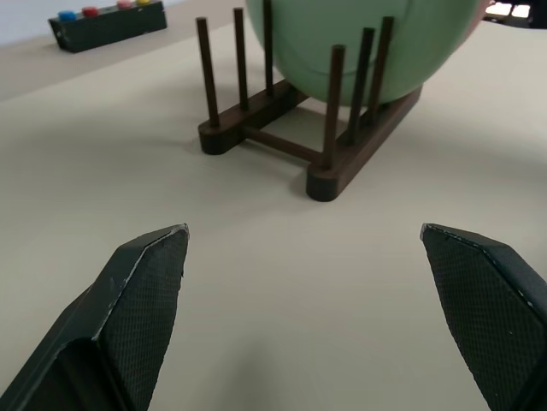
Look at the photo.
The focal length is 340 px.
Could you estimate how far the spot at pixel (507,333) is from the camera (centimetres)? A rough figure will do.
7

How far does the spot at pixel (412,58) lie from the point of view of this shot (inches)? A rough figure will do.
9

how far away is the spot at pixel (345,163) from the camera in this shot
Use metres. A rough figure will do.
0.23

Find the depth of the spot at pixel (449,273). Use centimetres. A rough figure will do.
9

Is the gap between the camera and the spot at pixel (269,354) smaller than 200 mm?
Yes

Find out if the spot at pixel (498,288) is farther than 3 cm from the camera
Yes

